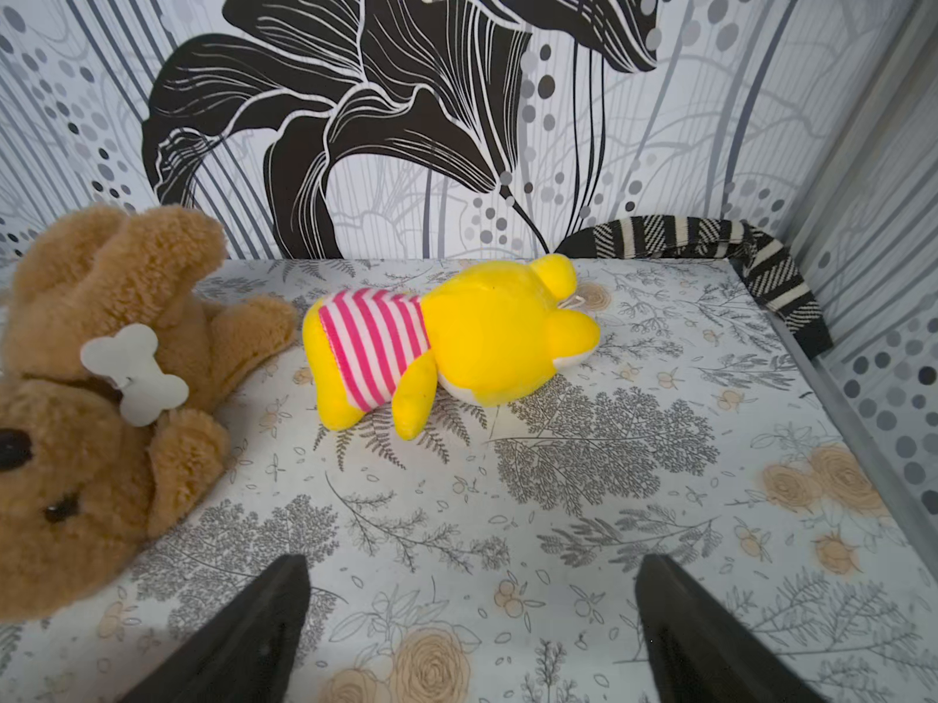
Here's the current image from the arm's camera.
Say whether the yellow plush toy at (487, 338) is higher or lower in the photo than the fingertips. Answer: higher
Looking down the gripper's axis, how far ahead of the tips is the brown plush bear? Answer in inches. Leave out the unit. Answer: 2.8
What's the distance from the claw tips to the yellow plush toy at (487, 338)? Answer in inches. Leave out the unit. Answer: 6.6
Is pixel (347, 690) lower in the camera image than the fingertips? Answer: yes
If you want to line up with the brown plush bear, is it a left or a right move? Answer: left
